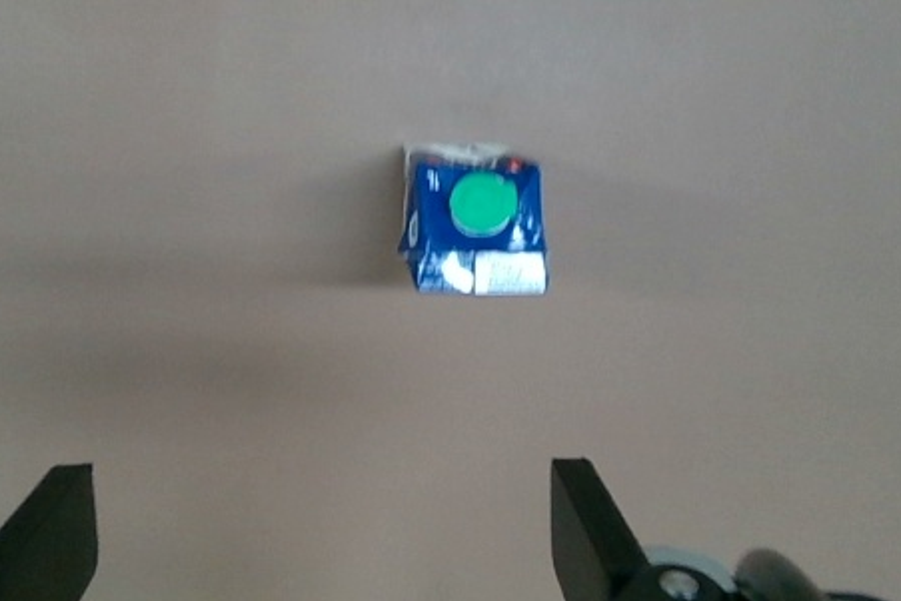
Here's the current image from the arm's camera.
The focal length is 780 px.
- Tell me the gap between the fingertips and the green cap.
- about 0.262 m
